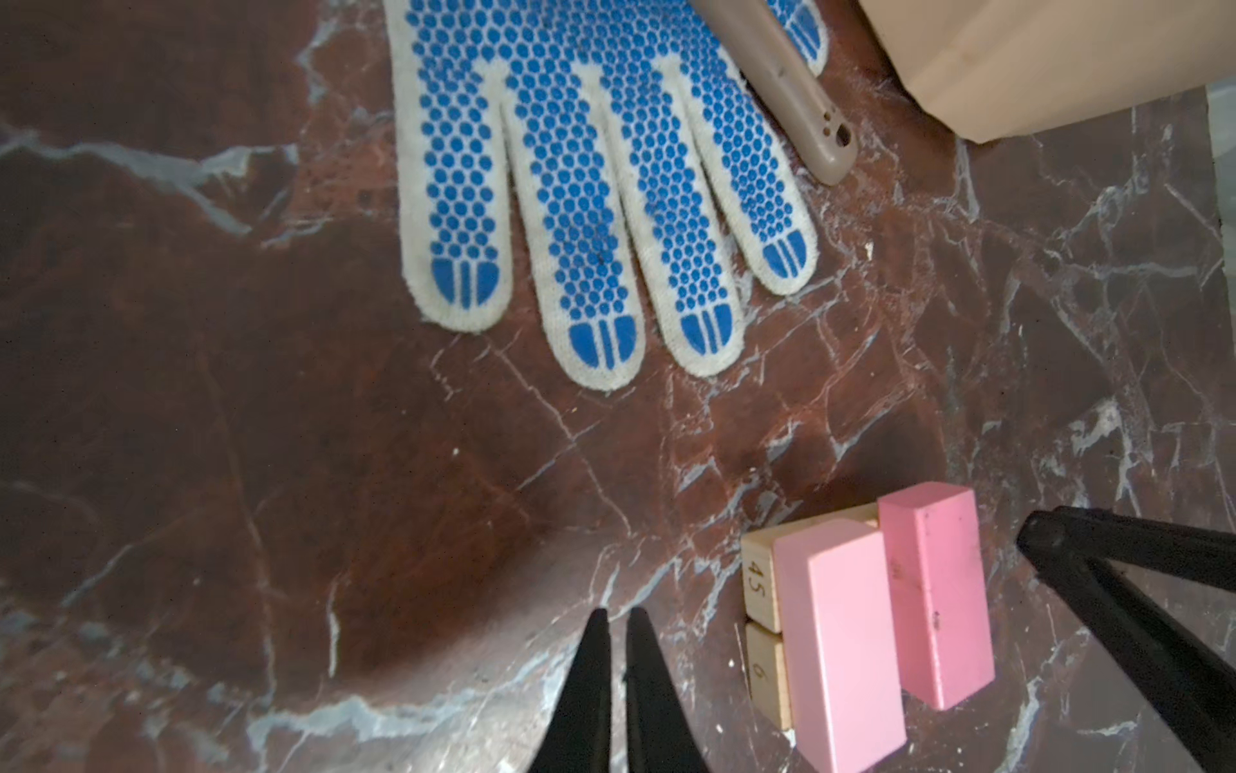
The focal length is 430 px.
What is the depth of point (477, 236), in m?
0.113
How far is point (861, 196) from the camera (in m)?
0.170
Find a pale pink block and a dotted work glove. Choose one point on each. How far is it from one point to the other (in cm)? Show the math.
Pale pink block: at (830, 559), depth: about 12.1 cm
Dotted work glove: at (607, 87), depth: about 12.7 cm
Gap across the image: about 14.2 cm
Depth gap = 12.7 - 12.1 = 0.6 cm
Straight-line distance = sqrt(gap across the image^2 + depth gap^2) = sqrt(14.2^2 + 0.6^2) = 14.2 cm
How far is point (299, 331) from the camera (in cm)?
10.1
